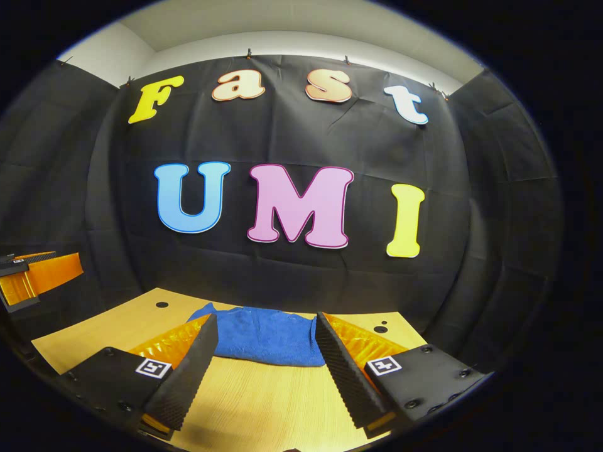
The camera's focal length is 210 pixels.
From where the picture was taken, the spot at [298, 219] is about 68.2 centimetres away.
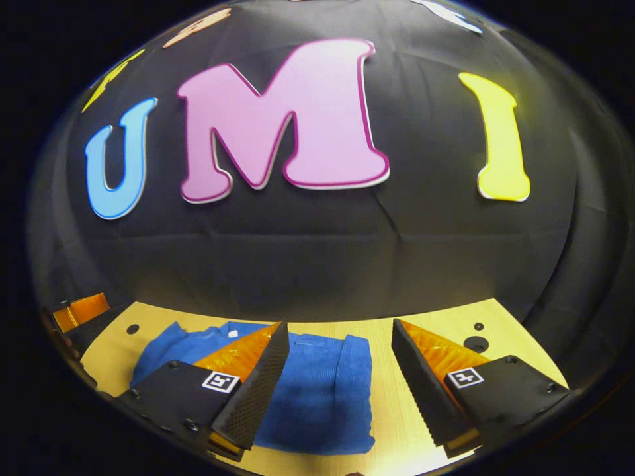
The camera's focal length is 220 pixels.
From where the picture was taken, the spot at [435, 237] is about 32.3 centimetres away.
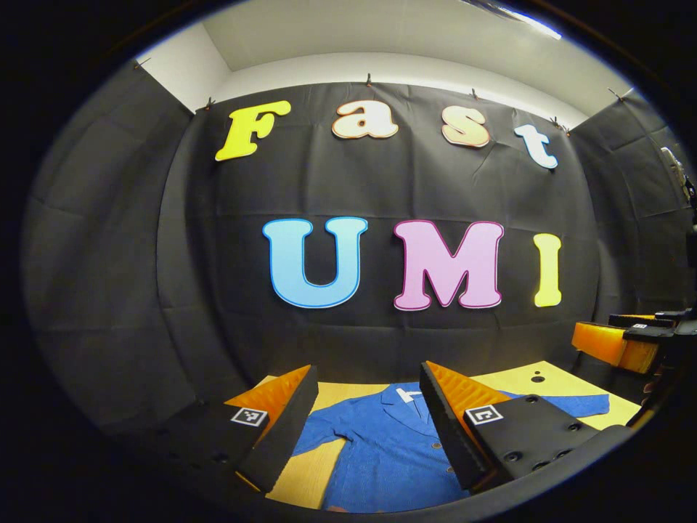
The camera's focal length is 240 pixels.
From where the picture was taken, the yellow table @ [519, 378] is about 56.4 centimetres away.
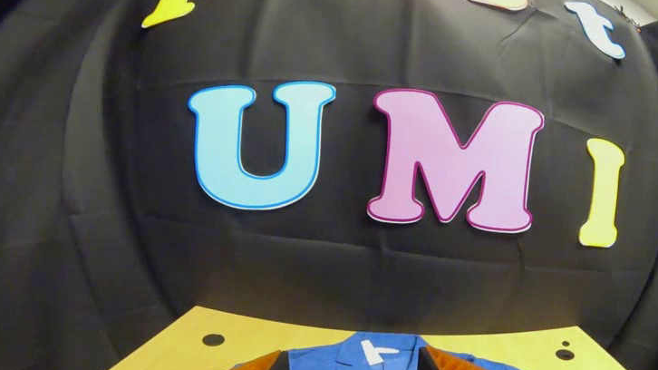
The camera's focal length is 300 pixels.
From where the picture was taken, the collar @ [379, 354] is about 52.4 centimetres away.
